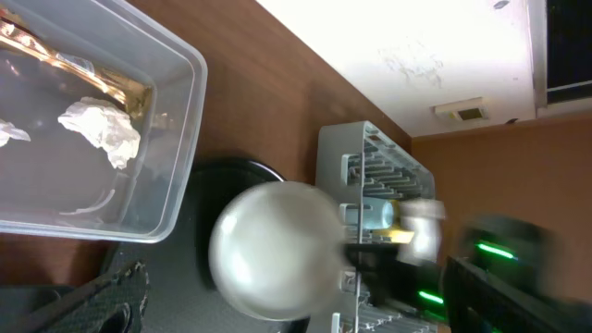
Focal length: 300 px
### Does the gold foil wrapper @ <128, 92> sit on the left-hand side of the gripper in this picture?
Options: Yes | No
Yes

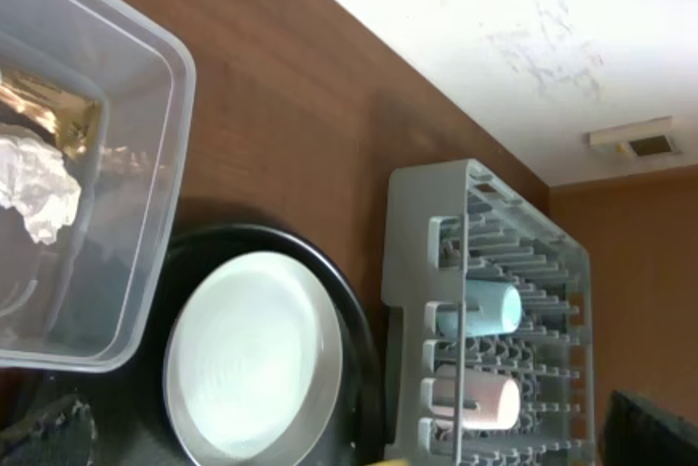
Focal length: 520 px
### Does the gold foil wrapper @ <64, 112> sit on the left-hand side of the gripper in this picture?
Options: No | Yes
Yes

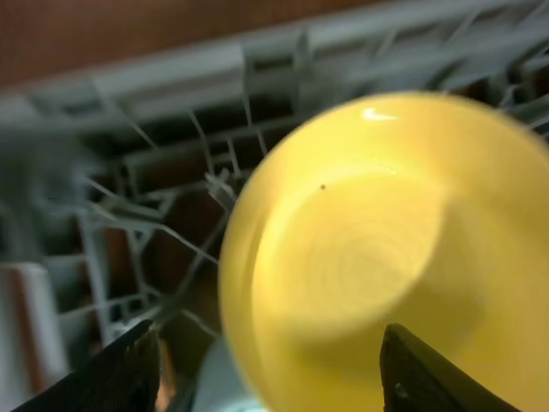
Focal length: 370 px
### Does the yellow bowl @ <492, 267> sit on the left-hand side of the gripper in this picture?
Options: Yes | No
No

